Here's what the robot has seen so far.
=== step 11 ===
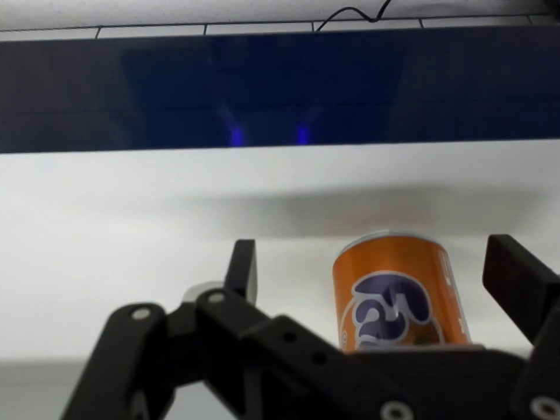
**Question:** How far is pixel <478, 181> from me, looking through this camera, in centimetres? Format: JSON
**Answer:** {"estimate_cm": 17.0}

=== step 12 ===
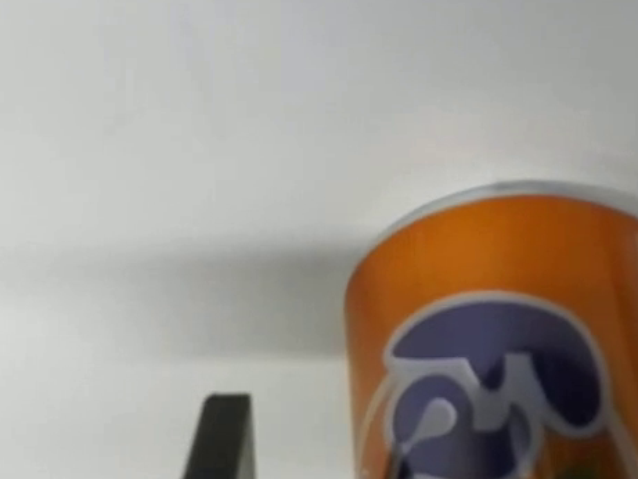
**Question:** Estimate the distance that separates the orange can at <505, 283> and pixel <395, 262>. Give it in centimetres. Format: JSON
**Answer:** {"estimate_cm": 2.0}

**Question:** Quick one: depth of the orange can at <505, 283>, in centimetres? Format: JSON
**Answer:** {"estimate_cm": 14.7}

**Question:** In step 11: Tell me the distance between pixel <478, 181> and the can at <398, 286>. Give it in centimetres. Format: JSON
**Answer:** {"estimate_cm": 5.5}

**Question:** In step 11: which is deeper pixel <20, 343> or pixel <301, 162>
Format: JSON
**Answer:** {"estimate": "pixel <20, 343>"}

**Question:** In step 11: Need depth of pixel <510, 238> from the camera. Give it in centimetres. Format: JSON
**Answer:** {"estimate_cm": 15.1}

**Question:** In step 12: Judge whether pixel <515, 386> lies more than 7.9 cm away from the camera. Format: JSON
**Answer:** {"estimate": true}

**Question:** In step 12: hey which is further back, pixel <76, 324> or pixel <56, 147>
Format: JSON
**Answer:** {"estimate": "pixel <76, 324>"}

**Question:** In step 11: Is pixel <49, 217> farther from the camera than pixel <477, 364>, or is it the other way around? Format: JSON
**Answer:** {"estimate": "pixel <49, 217>"}

